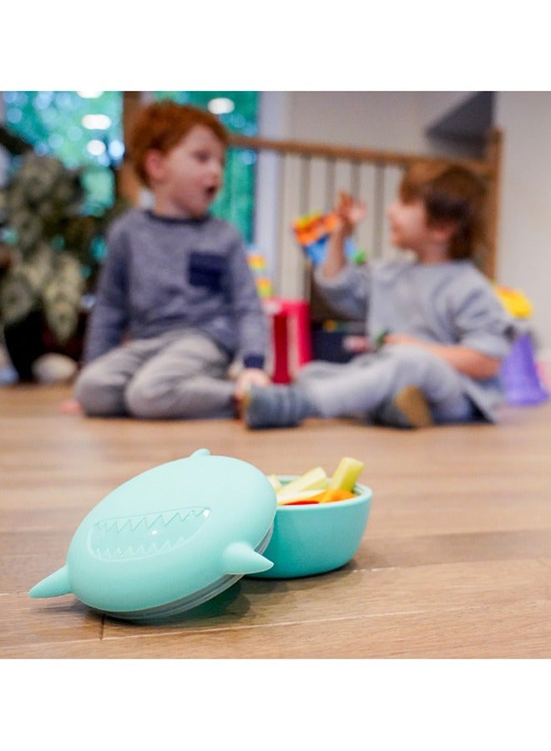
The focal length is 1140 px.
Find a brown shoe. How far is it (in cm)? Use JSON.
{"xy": [406, 410], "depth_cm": 199.1}
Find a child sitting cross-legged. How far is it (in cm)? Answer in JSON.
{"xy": [173, 287], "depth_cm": 222.0}
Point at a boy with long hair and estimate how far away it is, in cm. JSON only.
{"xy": [407, 319], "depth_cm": 225.5}
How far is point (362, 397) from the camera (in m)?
2.03
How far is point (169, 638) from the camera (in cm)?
99.1
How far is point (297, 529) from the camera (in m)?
1.08
